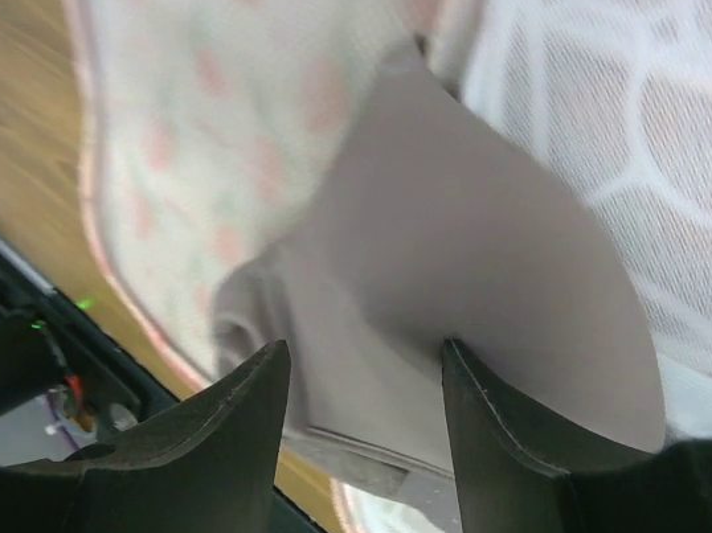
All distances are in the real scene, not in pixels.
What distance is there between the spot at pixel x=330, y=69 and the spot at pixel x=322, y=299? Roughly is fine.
Around 3 inches, point to point.
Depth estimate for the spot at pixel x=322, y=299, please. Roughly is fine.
Around 7 inches.
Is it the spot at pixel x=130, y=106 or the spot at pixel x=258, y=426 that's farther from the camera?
The spot at pixel x=130, y=106, it's more distant.
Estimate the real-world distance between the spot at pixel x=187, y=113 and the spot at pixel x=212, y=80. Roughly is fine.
It's about 1 inch.
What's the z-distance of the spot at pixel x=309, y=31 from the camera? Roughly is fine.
Maybe 7 inches.
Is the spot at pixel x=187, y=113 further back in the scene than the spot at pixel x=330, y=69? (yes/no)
Yes
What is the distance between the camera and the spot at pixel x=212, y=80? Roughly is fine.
Approximately 9 inches.
